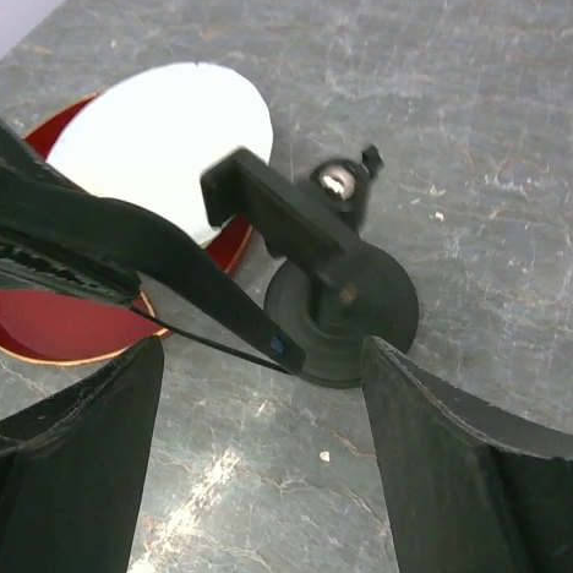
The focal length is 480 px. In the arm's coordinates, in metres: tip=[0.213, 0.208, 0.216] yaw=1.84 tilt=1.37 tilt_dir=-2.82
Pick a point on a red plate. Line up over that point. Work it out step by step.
Red plate: at (38, 326)
Spot straight below the gripper: (262, 348)
Gap right in the image ≈ -0.253 m
Gap up in the image ≈ 0.114 m
Image right, in the arm's axes = (cos(yaw), sin(yaw)) = (cos(1.84), sin(1.84)) = (-0.266, 0.964)
Image up, in the arm's axes = (-sin(yaw), cos(yaw)) = (-0.964, -0.266)
Move = gap right * image right + gap up * image up = -0.253 * (-0.266, 0.964) + 0.114 * (-0.964, -0.266) = (-0.043, -0.274) m
Goal = tip + move = (0.213, 0.208) + (-0.043, -0.274) = (0.170, -0.066) m
Distance to move = sqrt((-0.043)^2 + (-0.274)^2) = 0.277 m
Already lined up (within 0.02 m)? 0.277 >= 0.02, so no
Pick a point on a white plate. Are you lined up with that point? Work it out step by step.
White plate: at (141, 145)
Spot straight below the gripper: (262, 348)
Gap right in the image ≈ -0.154 m
Gap up in the image ≈ 0.269 m
Image right, in the arm's axes = (cos(yaw), sin(yaw)) = (cos(1.84), sin(1.84)) = (-0.266, 0.964)
Image up, in the arm's axes = (-sin(yaw), cos(yaw)) = (-0.964, -0.266)
Move = gap right * image right + gap up * image up = -0.154 * (-0.266, 0.964) + 0.269 * (-0.964, -0.266) = (-0.218, -0.220) m
Goal = tip + move = (0.213, 0.208) + (-0.218, -0.220) = (-0.005, -0.012) m
Distance to move = sqrt((-0.218)^2 + (-0.220)^2) = 0.310 m
Lined up (within 0.02 m)? 0.310 >= 0.02, so no
